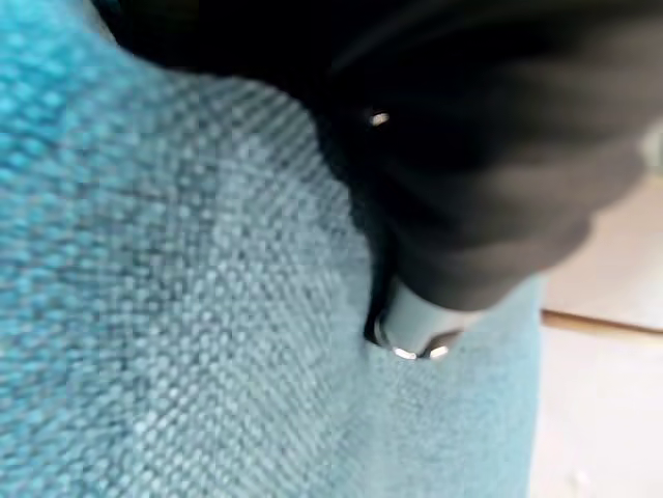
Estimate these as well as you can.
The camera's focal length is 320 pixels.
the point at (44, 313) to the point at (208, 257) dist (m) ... 0.027
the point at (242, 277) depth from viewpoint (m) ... 0.070
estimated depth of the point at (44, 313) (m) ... 0.052
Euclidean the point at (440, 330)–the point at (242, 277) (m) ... 0.050
